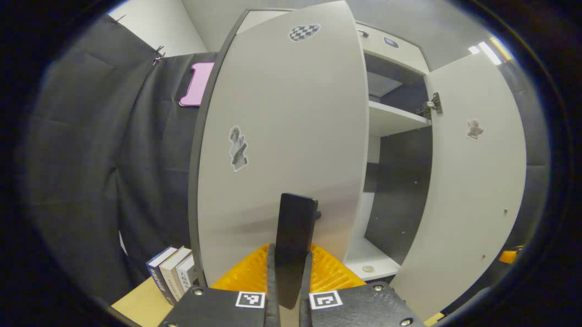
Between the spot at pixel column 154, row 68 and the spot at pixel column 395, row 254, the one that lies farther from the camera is the spot at pixel column 154, row 68.
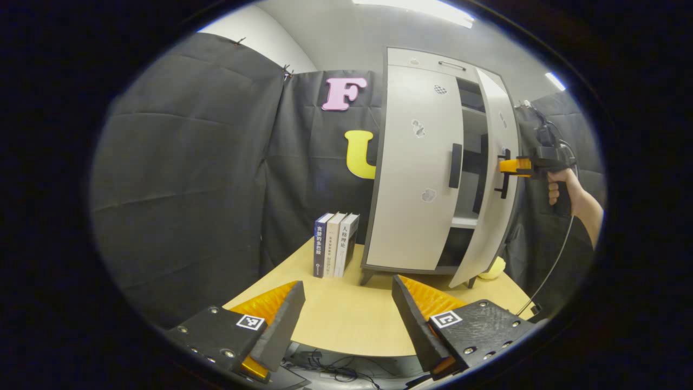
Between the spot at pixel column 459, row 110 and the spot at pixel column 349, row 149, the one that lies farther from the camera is the spot at pixel column 349, row 149.
